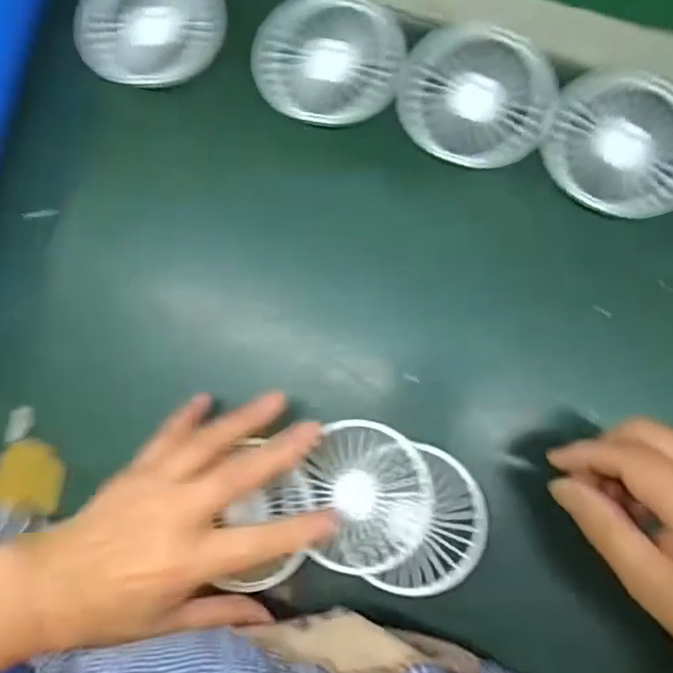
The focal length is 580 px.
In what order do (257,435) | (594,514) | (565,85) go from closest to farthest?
(594,514) < (257,435) < (565,85)

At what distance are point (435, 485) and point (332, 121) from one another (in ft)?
0.796

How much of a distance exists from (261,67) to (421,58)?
0.349 feet

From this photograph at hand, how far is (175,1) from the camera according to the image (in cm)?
39.7

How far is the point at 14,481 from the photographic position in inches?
14.95

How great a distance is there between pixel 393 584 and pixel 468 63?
32.8 centimetres

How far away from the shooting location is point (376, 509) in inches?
13.43

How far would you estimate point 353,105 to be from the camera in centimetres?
37.8

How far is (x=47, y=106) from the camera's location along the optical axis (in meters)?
0.433

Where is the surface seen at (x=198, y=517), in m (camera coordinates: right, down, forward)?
(-0.074, 0.097, 0.312)

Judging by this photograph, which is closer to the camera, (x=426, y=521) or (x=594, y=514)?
(x=594, y=514)

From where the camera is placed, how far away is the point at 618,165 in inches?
13.84

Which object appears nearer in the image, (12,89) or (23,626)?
(23,626)

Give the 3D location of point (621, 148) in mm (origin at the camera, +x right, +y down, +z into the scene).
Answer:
(174, -115, 354)

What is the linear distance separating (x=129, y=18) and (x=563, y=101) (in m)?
0.295

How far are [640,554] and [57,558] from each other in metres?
0.281

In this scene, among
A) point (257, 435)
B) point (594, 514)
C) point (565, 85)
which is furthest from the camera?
point (565, 85)

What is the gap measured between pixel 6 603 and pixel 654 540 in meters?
0.308

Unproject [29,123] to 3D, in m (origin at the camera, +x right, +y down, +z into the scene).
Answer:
(-0.230, -0.159, 0.433)

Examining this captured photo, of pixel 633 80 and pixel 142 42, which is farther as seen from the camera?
pixel 142 42

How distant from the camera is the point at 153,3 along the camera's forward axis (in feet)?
1.304

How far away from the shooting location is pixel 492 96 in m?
0.369

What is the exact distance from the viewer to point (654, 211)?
35.4 centimetres
